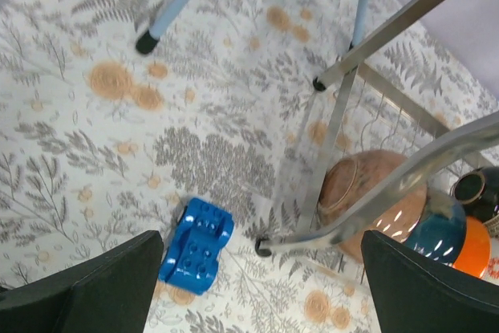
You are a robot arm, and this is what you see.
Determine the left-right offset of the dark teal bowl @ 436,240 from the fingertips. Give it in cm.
Right by 17.6 cm

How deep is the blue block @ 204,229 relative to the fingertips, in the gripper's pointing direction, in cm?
12.3 cm

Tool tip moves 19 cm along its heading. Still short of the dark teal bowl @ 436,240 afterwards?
No

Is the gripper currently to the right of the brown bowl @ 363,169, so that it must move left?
No

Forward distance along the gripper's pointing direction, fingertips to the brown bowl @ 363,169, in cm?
15.5 cm

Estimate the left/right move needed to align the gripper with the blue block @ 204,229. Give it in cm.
Left by 6.7 cm

